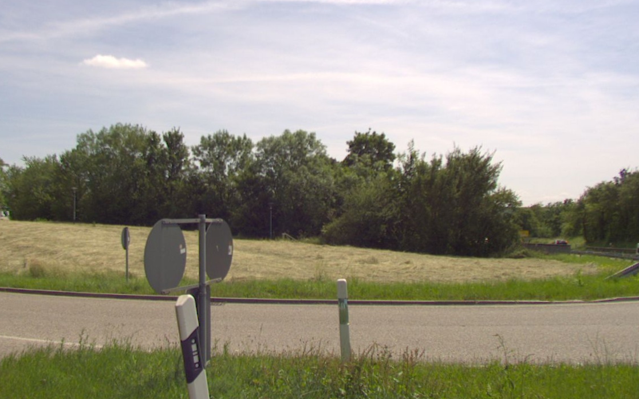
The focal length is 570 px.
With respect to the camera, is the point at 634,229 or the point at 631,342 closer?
the point at 631,342

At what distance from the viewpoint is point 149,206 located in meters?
58.4

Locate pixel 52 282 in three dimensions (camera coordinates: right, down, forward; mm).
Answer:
(-7119, 2146, 14446)

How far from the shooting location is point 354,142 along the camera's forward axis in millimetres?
68481

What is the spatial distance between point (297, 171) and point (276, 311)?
39507 millimetres

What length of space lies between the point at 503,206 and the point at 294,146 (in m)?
18.7

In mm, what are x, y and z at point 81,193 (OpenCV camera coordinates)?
(-27286, -753, 62691)

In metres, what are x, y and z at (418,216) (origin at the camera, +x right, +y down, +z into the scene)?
(7.05, 1.23, 42.70)

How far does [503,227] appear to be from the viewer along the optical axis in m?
41.2

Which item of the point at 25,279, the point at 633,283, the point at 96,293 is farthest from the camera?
the point at 633,283

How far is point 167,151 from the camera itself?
6287cm

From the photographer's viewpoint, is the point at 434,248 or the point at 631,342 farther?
the point at 434,248

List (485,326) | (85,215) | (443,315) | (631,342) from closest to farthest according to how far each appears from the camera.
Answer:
(631,342) → (485,326) → (443,315) → (85,215)

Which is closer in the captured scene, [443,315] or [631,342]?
[631,342]

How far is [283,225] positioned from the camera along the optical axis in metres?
50.1

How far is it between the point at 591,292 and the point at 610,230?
2950 inches

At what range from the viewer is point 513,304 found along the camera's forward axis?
44.5 feet

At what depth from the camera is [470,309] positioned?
40.7ft

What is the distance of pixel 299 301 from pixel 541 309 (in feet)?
16.8

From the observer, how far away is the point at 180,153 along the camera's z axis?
59.9m

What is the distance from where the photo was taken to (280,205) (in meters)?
49.7

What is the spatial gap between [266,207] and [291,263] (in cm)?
2711

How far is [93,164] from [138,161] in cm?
838
